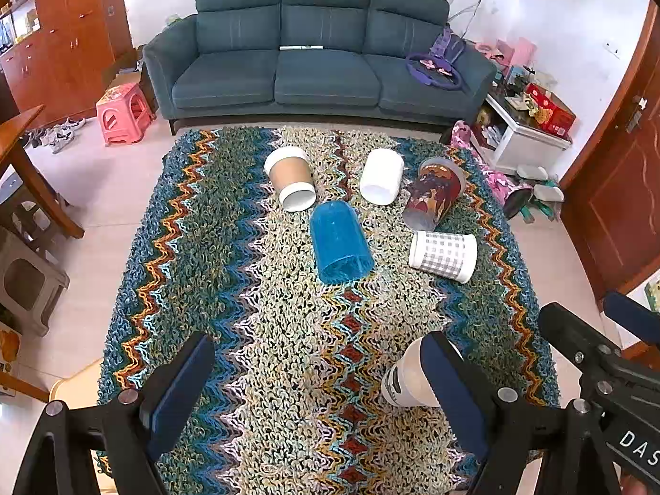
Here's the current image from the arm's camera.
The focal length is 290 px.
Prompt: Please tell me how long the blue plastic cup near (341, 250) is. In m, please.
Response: Around 0.106 metres

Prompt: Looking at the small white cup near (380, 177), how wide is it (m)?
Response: Around 0.061 metres

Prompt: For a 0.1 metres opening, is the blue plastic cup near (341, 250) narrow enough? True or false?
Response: True

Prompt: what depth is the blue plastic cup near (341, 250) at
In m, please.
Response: Around 0.334 metres

